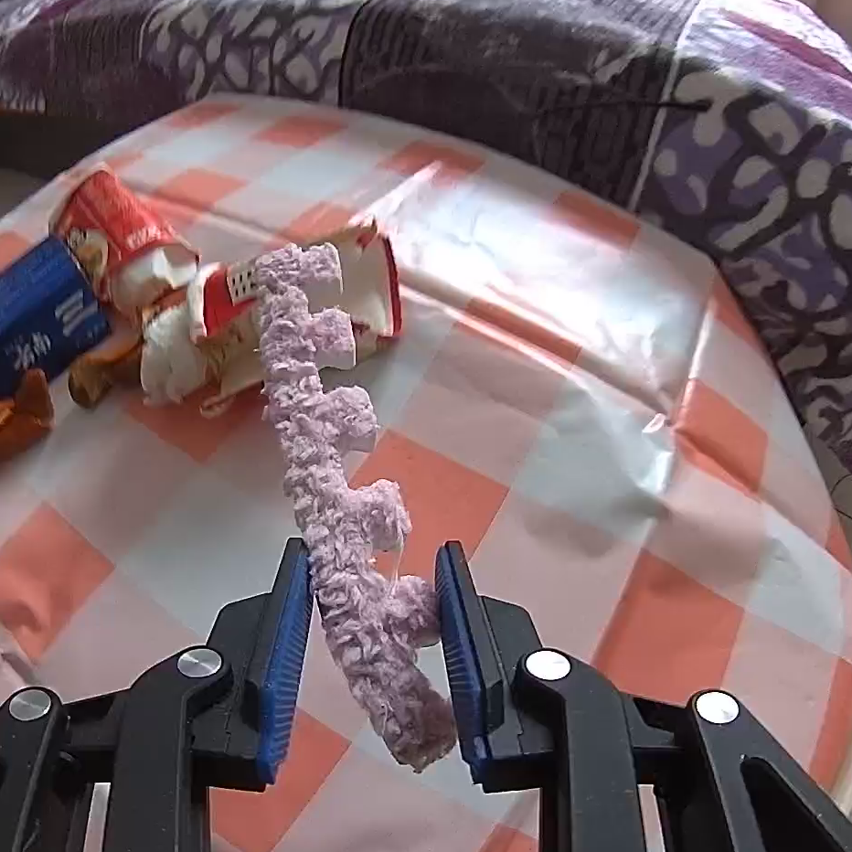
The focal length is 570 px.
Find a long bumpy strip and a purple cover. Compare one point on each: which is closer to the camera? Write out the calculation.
Long bumpy strip: pixel (375, 622), depth ~ 10.3 cm
Purple cover: pixel (715, 110), depth ~ 29.5 cm
Comparison: 10.3 < 29.5
Answer: long bumpy strip
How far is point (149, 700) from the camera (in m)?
0.067
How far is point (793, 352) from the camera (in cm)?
33.5
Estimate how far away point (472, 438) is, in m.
0.227
